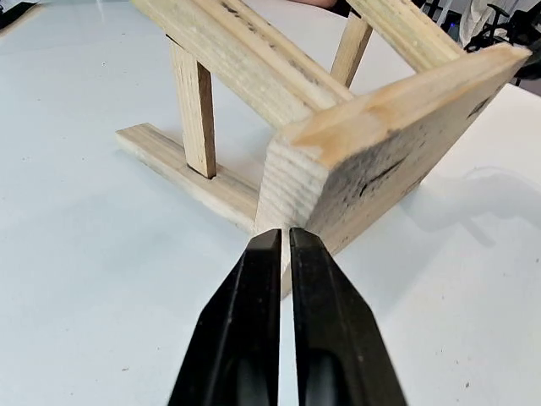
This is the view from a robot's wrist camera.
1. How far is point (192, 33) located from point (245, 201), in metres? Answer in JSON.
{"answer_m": 0.114}
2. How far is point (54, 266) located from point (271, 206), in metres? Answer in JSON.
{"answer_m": 0.166}
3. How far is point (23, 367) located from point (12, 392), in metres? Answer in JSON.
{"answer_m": 0.012}
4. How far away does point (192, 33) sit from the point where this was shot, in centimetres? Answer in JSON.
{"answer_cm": 13.1}
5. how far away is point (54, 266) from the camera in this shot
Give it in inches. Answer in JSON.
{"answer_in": 6.8}
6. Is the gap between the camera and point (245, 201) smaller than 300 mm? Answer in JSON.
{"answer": true}
